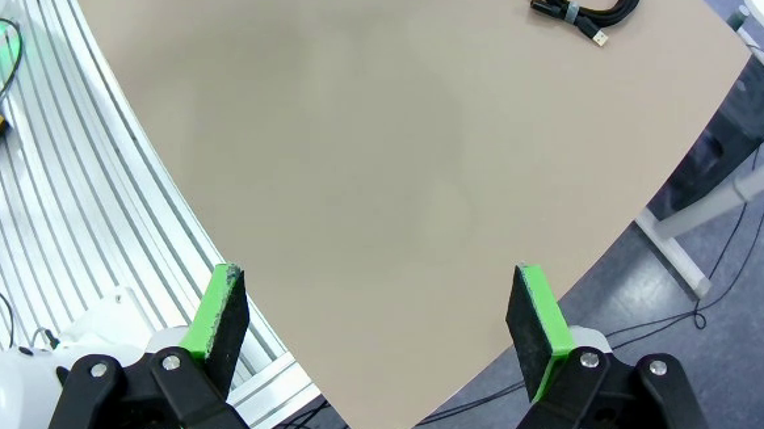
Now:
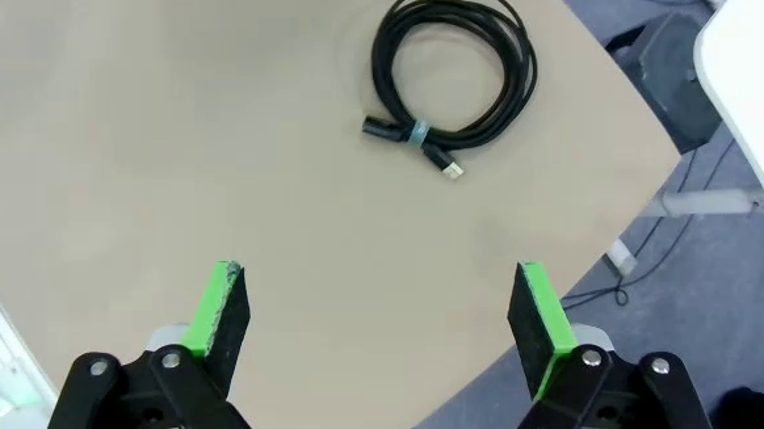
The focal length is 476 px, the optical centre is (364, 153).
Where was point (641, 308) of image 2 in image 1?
[719, 332]
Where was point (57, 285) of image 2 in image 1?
[243, 134]
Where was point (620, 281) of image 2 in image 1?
[697, 304]
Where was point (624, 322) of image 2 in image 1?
[704, 345]
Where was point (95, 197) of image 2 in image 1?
[298, 57]
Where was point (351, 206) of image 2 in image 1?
[529, 60]
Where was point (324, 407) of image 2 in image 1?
[523, 232]
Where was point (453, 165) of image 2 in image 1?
[600, 33]
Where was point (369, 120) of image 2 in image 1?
[536, 0]
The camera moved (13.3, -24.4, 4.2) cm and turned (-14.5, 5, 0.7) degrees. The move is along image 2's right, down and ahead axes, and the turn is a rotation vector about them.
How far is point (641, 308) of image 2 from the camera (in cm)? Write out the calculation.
Same point in image 1: (719, 332)
Lens distortion: too large to triangulate
Depth: about 123.5 cm
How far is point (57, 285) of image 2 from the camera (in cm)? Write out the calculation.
Same point in image 1: (243, 134)
Lens distortion: too large to triangulate
Depth: about 36.3 cm
